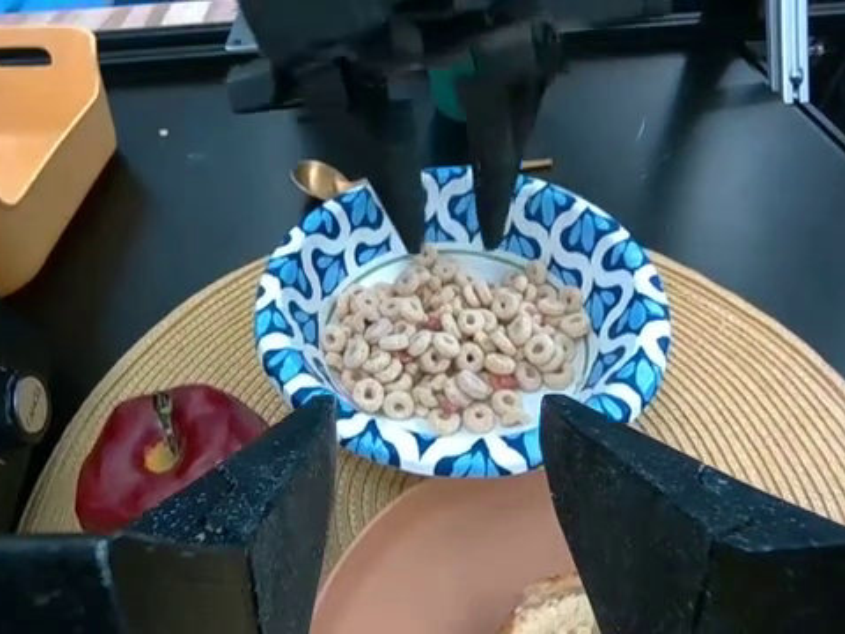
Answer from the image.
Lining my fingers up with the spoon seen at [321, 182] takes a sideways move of 55 millimeters left.
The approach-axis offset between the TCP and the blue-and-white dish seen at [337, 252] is 198 millimeters.
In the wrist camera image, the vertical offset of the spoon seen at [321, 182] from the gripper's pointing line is 14 millimeters up.
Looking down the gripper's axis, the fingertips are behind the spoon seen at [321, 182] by 289 millimeters.
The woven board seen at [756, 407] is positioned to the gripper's right.
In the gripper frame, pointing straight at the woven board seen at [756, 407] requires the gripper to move down.
